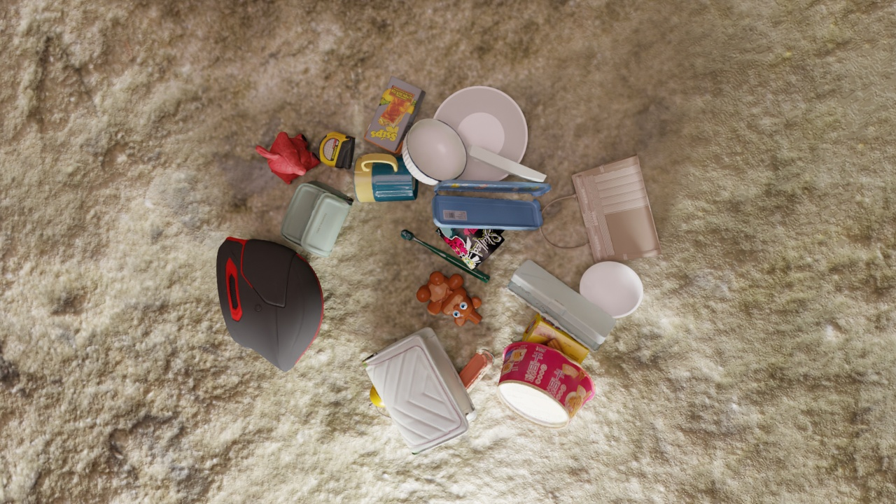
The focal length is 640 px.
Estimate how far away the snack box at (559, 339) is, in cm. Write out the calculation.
Endpoints: (528, 325), (582, 362)
Actual span ≈ 11.9 cm
Span in pixels = √((582 - 528)² + (362 - 325)²) = 65 px
Distance from the camera = focal length · actual span / span in pixels = 640 · 11.9 / 65 = 117.2 cm
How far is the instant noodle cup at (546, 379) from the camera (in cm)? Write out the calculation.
Endpoints: (498, 384), (594, 384)
Actual span ≈ 17.0 cm
Span in pixels = 594 - 498 = 96 px
Distance from the camera = focal length · actual span / span in pixels = 640 · 17.0 / 96 = 113.3 cm
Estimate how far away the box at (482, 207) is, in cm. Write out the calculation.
Endpoints: (431, 203), (540, 206)
Actual span ≈ 18.8 cm
Span in pixels = √((540 - 431)² + (206 - 203)²) = 109 px
Distance from the camera = focal length · actual span / span in pixels = 640 · 18.8 / 109 = 110.4 cm
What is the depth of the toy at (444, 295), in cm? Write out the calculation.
Endpoints: (416, 298), (480, 298)
Actual span ≈ 11.9 cm
Span in pixels = 480 - 416 = 64 px
Distance from the camera = focal length · actual span / span in pixels = 640 · 11.9 / 64 = 119.0 cm
